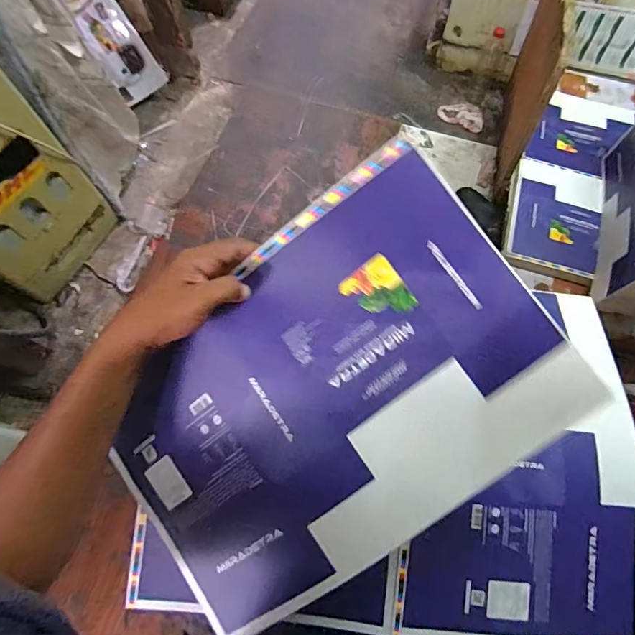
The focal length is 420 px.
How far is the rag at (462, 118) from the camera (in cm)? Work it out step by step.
Opposite edges: (438, 107), (483, 126)
Real span: about 15.6 cm
Span in the image = sqrt((483 - 438)^2 + (126 - 107)^2) = 49 px
Distance = focal length * real span / span in the image = 420 * 15.6 / 49 = 133.7 cm
